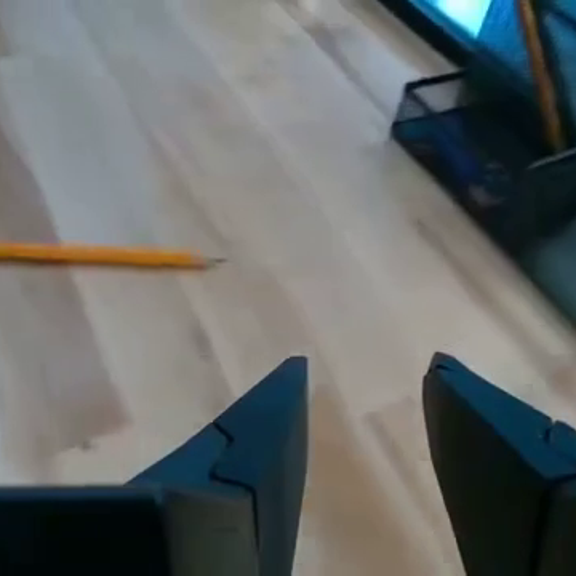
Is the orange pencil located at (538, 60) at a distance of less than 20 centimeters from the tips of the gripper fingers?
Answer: no
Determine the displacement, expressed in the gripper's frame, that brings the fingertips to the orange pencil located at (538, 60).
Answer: 11.2 centimeters right, then 7.5 centimeters up, then 23.2 centimeters forward
